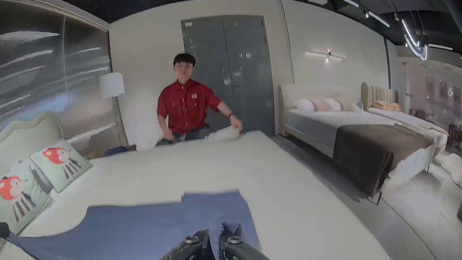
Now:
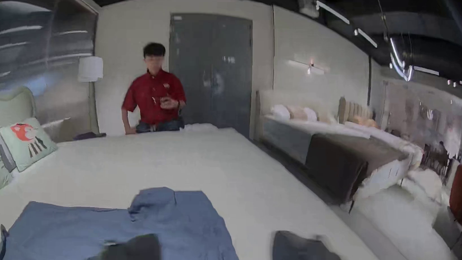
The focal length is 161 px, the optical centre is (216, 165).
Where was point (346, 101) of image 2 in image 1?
[368, 86]
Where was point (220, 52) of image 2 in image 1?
[236, 51]
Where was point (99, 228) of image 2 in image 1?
[152, 244]
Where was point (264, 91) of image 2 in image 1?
[286, 86]
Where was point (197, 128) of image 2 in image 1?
[221, 136]
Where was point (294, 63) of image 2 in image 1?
[311, 54]
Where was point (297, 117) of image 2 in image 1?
[321, 109]
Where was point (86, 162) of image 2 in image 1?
[125, 180]
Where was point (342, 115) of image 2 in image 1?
[366, 101]
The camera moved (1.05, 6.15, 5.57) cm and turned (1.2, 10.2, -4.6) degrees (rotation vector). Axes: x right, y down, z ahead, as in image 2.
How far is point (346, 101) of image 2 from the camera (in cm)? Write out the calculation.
Match in image 1: (368, 86)
Lens distortion: too large to triangulate
Depth by eye ≈ 286.5 cm
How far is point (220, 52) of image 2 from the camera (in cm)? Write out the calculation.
Match in image 1: (236, 51)
Lens distortion: too large to triangulate
Depth by eye ≈ 230.3 cm
